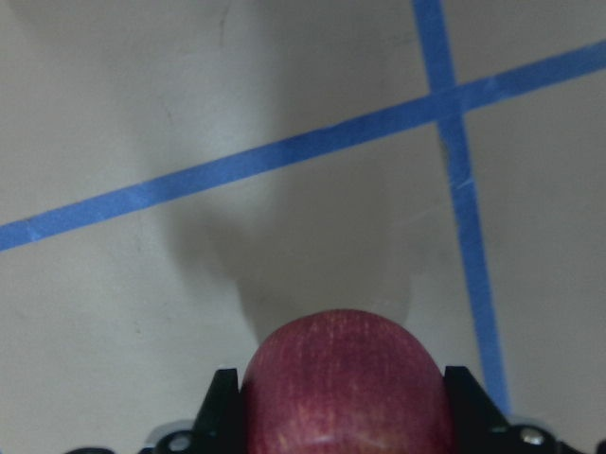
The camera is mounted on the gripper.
The range from the camera to the spot at pixel (236, 165) is 16.4cm.
Taking depth into account, the spot at pixel (60, 167) and the spot at pixel (574, 419) are 25.0cm apart.
By my estimate, the spot at pixel (60, 167) is 16.1cm from the camera.
The spot at pixel (566, 361) lies at roughly 19.8cm from the camera.
The spot at pixel (393, 209) has a depth from the camera of 17.2cm.
The spot at pixel (531, 166) sits 16.9cm from the camera.
The camera sees the spot at pixel (574, 419) at a depth of 20.8cm.
